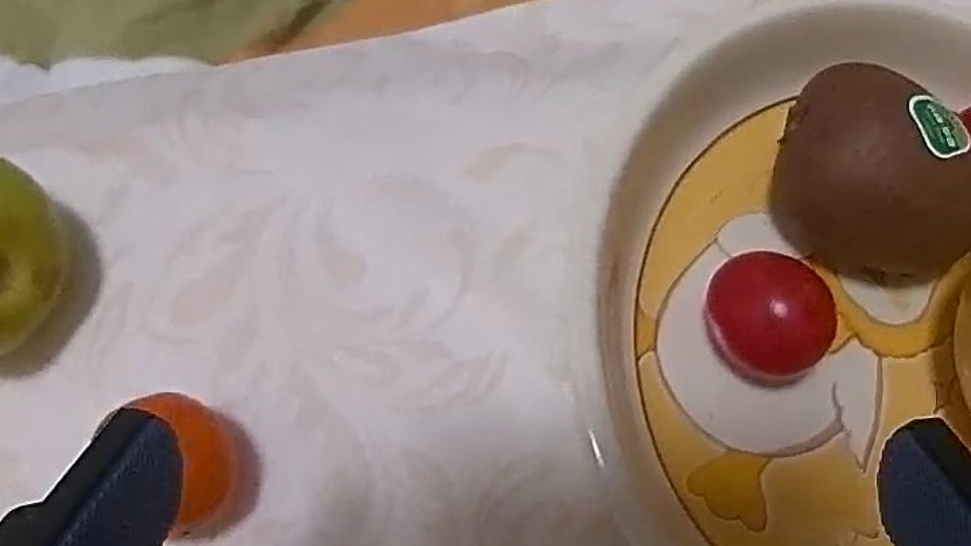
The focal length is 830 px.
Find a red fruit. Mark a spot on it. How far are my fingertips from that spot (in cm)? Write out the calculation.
Where the fingertips would meet: pixel (532, 399), depth ≈ 13.1 cm
Red fruit: pixel (768, 309), depth ≈ 18.3 cm
Forward = object depth - fingertip depth = 18.3 - 13.1 = 5.2 cm
Right of the fingertips ≈ 5.4 cm
Down from the fingertips ≈ -0.6 cm
Straight-line distance = sqrt(forward^2 + right^2 + down^2) = sqrt(5.2^2 + 5.4^2 + (-0.6)^2) = 7.5 cm
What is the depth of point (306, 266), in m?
0.210
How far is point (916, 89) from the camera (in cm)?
19.7
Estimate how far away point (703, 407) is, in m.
0.197
